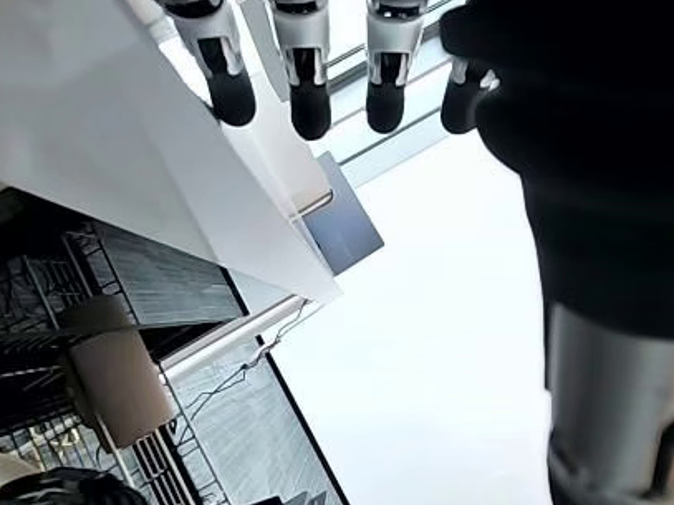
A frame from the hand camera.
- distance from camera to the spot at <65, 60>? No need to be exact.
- 9 centimeters
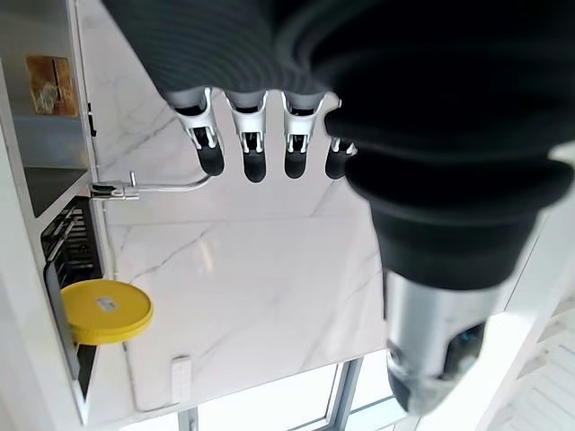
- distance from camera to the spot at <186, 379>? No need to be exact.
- 113 centimeters
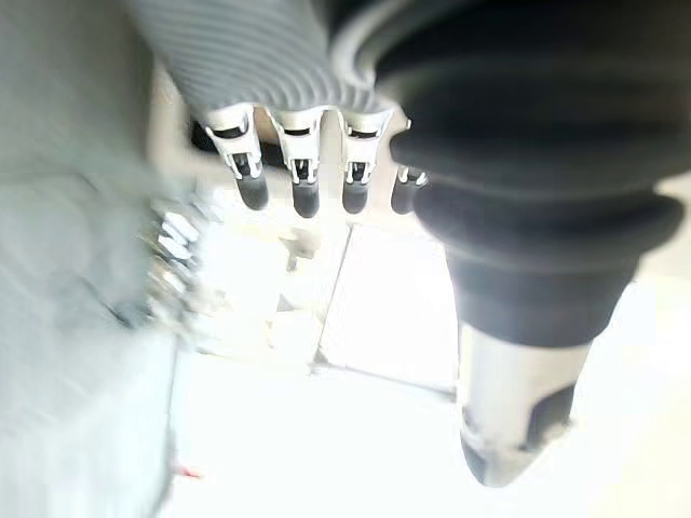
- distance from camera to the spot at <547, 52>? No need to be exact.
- 4 centimeters
